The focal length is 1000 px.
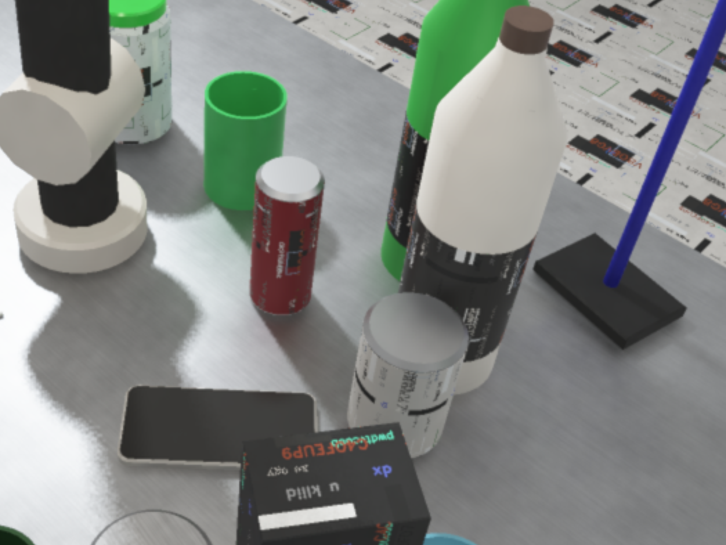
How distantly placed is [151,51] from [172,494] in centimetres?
41.8

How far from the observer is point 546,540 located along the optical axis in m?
0.715

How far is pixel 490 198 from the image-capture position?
656mm

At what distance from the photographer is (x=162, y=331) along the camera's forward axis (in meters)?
0.808

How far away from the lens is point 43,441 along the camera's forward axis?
71.9cm

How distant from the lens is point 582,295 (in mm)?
876

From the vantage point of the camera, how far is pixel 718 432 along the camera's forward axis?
80.5 centimetres

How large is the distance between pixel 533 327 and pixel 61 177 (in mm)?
411

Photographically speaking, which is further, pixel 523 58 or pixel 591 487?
pixel 591 487

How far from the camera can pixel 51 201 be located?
81.6 centimetres

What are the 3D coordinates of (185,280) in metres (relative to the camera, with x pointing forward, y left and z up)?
(0.853, 0.153, -0.007)

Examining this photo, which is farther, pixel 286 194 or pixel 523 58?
pixel 286 194

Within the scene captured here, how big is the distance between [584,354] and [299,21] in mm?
1870

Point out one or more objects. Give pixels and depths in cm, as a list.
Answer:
- can (408, 367): 67.2 cm
- phone (206, 423): 73.9 cm
- box (328, 519): 52.1 cm

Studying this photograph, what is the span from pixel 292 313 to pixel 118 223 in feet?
0.554

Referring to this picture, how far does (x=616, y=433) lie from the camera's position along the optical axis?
2.597 ft

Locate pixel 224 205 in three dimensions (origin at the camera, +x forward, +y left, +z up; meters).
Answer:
(0.924, 0.129, 0.063)
